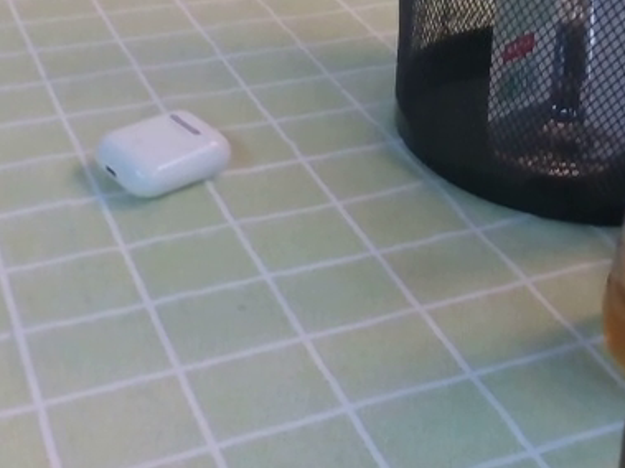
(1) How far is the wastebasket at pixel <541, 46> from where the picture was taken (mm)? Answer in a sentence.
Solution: Measured from the camera, the wastebasket at pixel <541, 46> is 413 millimeters away.
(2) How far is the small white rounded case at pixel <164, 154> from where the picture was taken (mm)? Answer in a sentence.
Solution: Measured from the camera, the small white rounded case at pixel <164, 154> is 437 millimeters away.
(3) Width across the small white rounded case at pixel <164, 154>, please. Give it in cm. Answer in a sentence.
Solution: To grasp the small white rounded case at pixel <164, 154>, the gripper must open about 5.3 centimeters.
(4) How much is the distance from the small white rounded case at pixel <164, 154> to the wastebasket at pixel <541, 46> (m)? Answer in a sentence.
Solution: The small white rounded case at pixel <164, 154> and the wastebasket at pixel <541, 46> are 0.167 meters apart.
